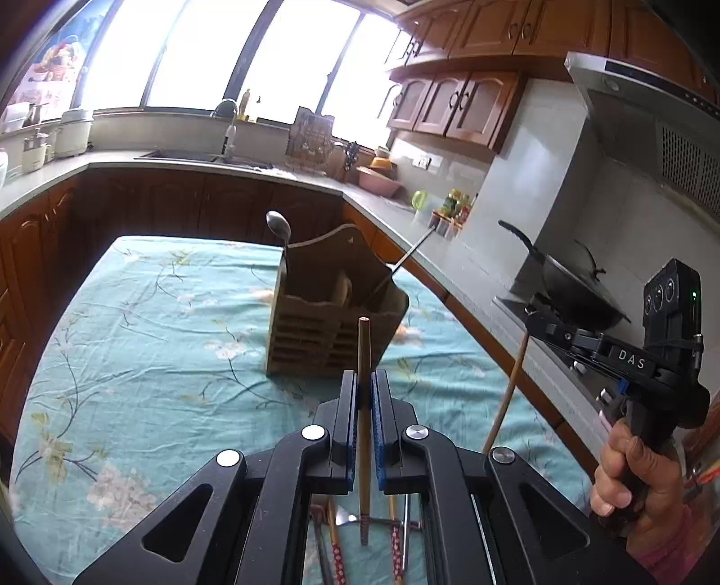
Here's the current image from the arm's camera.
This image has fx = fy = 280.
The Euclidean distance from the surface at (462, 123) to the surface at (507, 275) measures 0.734 metres.
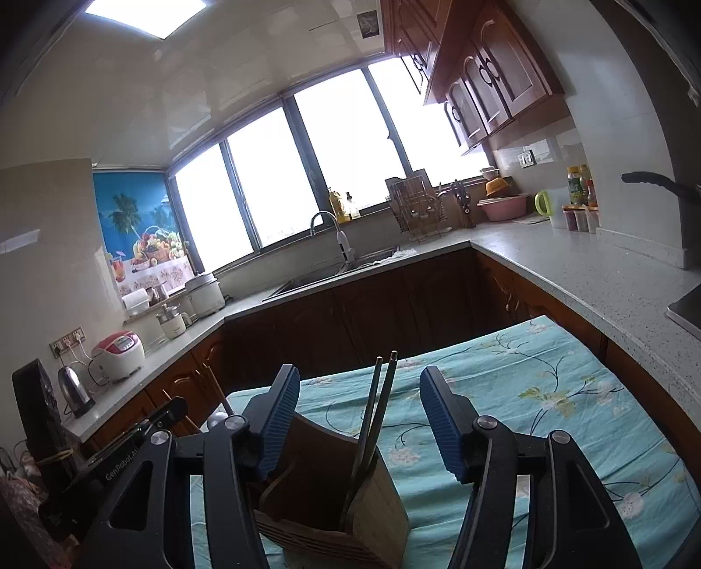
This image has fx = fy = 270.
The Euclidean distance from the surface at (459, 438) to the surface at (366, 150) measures 1.828 metres.
